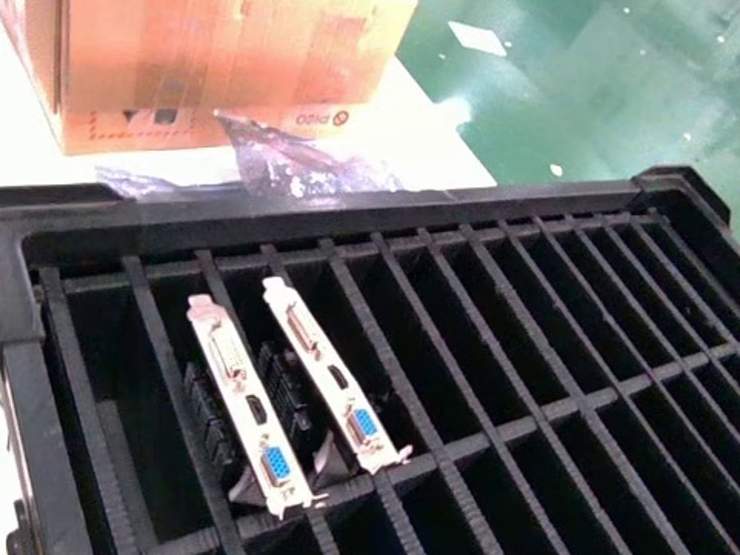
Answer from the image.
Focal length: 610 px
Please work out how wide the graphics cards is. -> 0.018 metres.
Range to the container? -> 0.232 metres.
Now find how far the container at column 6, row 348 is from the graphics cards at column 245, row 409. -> 0.095 metres.
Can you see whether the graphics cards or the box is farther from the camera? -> The box.
